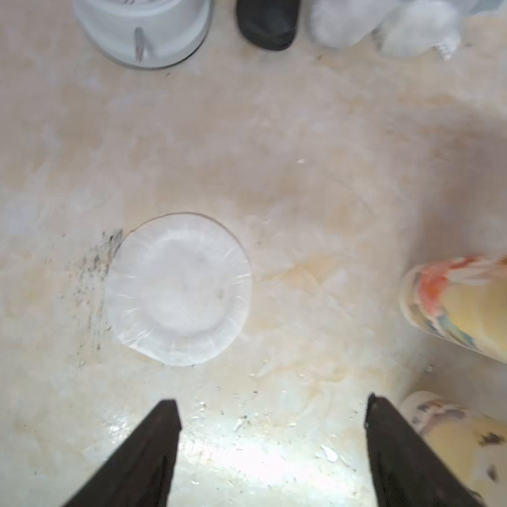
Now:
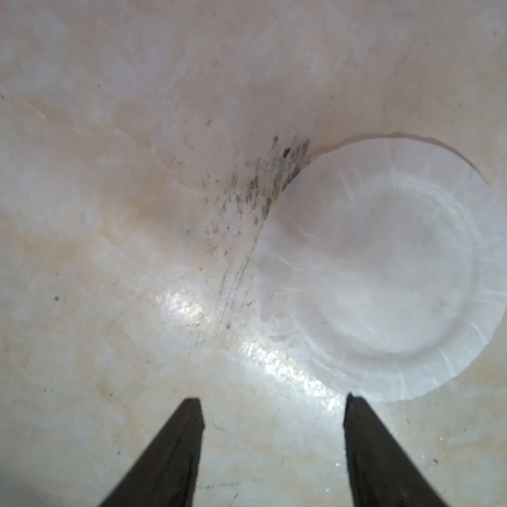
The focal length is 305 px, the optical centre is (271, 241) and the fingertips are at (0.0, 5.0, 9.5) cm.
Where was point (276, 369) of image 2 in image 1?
[136, 364]
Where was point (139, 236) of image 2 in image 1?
[31, 309]
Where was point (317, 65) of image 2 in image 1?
[118, 194]
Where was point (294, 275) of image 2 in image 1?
[131, 301]
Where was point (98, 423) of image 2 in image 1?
[16, 453]
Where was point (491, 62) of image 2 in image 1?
[201, 171]
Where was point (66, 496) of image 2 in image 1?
out of view
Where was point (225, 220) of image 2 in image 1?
[84, 283]
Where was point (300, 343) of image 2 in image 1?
[144, 342]
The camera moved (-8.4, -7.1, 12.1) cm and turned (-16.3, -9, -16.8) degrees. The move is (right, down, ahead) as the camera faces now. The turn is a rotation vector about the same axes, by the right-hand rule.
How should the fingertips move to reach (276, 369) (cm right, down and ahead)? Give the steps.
In image 1: (136, 364)
Lens distortion: small
Corrected for the turn = (136, 364) rotated by (16.3, 9, 16.8) degrees = (181, 236)
Disparity in y = 236 - 369 = -133 px
Pixels from centre = 236 - 241 = -5 px
Depth = (focal length * move down - pixels from centre * move ahead) / disparity = (305 * (-7.1) - (-5) * 12.1) / (-133) = (-2165.5 - (-60.5)) / (-133) = -2105 / (-133) = 15.8 cm
Right of the camera ≈ 0.3 cm
Down from the camera ≈ 6.2 cm
Offset = (right, down, depth) - fingertips = (0.3, 6.2, 15.8) - (0.0, 5.0, 9.5) = (0.3, 1.2, 6.3) cm
If I closed now, would that point be between the fingertips? no
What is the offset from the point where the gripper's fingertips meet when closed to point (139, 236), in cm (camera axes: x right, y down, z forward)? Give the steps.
In image 1: (31, 309)
Lens distortion: small, but non-square pixels can throw off triangulation
Estimated depth ≈ 14.5 cm
Right of the camera = (x - centre x) * depth / focal length = (139 - 271) * 14.5 / 305 = -6.3 cm
Down from the camera = (y - centre y) * depth / focal length = (236 - 241) * 14.5 / 305 = -0.2 cm
Offset = (right, down, depth) - fingertips = (-6.3, -0.2, 14.5) - (0.0, 5.0, 9.5) = (-6.3, -5.2, 5.0) cm
If I closed now, would that point be between the fingertips? no
